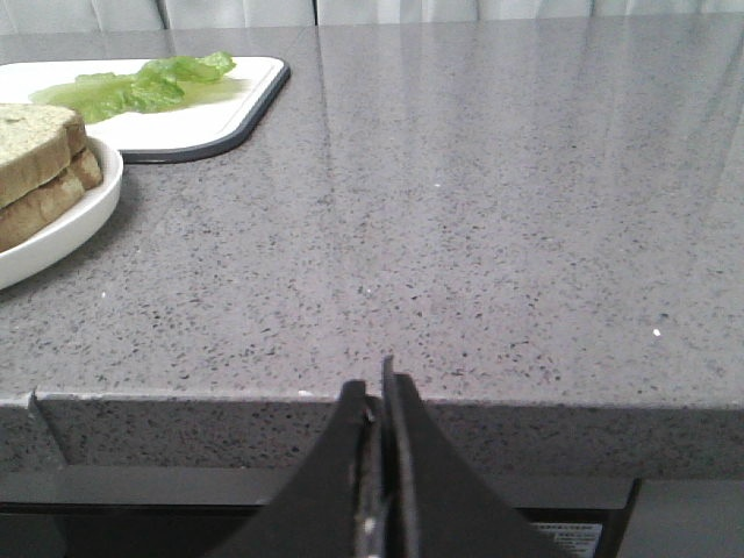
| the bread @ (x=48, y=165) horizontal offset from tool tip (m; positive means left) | 0.166 |
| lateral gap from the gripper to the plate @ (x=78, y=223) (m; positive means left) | 0.138 |
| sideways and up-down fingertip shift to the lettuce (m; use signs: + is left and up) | [0.170, 0.042] |
